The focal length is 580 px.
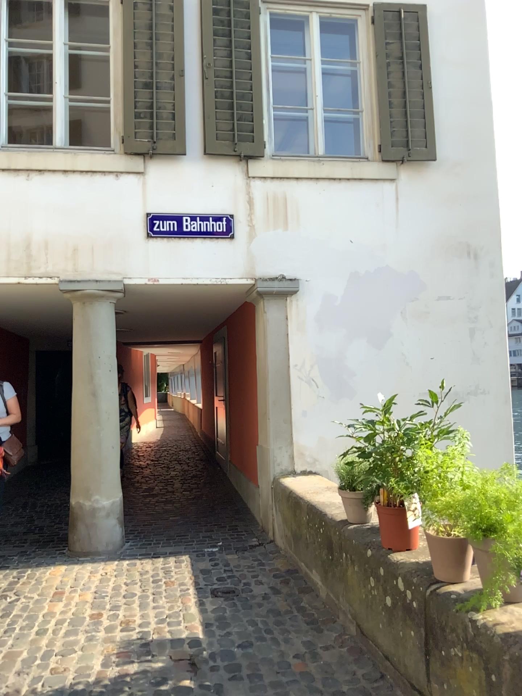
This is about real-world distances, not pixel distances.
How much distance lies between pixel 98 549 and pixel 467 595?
3327 mm

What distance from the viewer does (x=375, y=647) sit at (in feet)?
9.43

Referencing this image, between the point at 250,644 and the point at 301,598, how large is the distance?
62cm

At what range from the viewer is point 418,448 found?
2.61 m

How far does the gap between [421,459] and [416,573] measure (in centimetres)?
48

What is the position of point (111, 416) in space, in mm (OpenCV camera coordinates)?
(-1260, 586, 4844)

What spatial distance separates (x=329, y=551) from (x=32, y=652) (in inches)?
67.7

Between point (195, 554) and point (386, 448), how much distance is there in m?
2.37

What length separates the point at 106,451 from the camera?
478cm

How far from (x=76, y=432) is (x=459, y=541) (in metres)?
3.41

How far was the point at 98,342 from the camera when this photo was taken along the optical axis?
4812mm

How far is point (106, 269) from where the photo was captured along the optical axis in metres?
4.83

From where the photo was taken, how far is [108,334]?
16.0 ft

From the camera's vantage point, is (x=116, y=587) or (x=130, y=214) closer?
(x=116, y=587)

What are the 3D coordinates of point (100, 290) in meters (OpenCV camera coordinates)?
(-1.34, -0.46, 4.80)

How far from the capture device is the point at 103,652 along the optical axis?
120 inches

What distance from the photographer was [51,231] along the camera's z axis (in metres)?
4.79

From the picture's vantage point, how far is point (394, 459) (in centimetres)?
283

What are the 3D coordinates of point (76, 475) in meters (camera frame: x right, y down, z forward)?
(-1.54, 1.07, 4.79)
